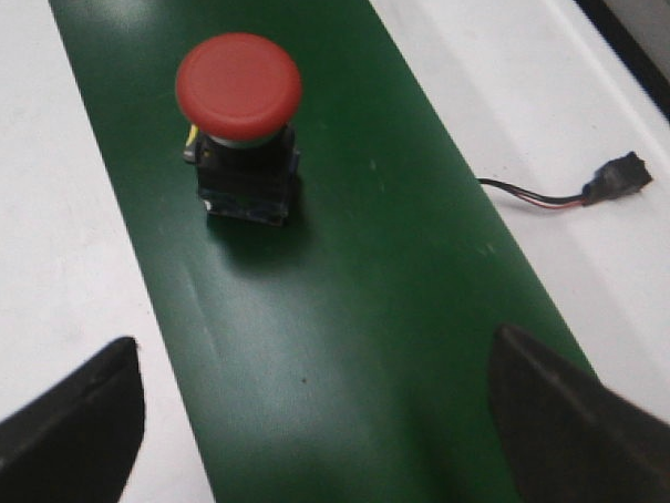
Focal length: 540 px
What is the forward (approach-axis) distance from the jaw tips to the red button at 238,104?
6 cm.

What is the forward (approach-axis) distance from the jaw tips to the black connector at 616,176?
21 cm.

how far should the hand go to the side and up or down to be in front of the red button at 238,104
2 cm left and 5 cm up.

